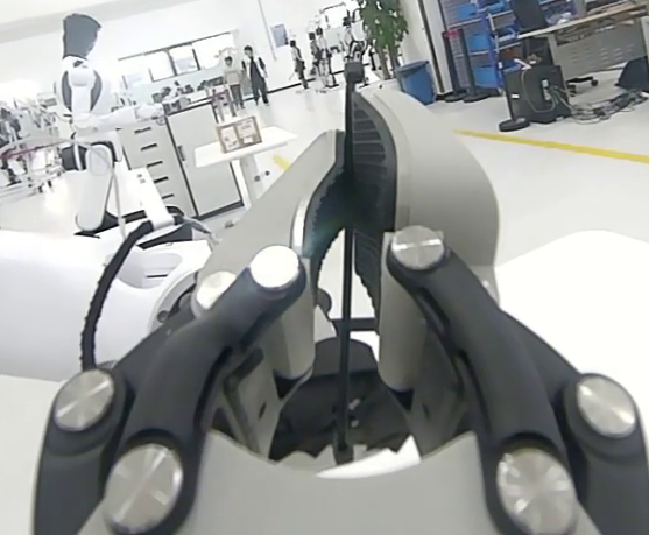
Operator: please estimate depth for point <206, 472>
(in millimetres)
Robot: 71 millimetres
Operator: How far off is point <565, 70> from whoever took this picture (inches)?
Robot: 147.1 inches
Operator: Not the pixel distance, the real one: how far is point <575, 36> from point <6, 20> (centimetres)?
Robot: 653.3 centimetres
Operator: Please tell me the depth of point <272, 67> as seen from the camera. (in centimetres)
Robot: 631.5 centimetres
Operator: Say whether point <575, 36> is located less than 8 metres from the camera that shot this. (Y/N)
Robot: Y
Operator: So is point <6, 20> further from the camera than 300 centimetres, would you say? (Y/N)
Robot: Y
